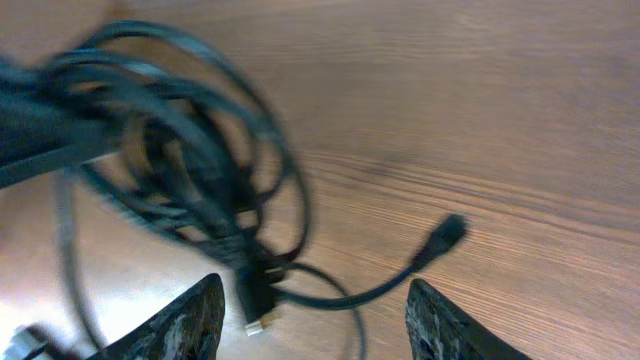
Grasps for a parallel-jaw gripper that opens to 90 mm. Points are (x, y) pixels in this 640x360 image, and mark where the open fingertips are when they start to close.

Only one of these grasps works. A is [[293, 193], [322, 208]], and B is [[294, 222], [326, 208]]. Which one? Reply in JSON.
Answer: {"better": "B", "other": "slips"}

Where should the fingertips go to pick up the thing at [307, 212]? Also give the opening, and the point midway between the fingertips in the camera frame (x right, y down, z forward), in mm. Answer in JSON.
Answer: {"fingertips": [[291, 218], [330, 198]], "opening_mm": 51, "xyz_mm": [-7, 33, 366]}

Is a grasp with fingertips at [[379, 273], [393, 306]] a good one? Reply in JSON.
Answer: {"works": true}

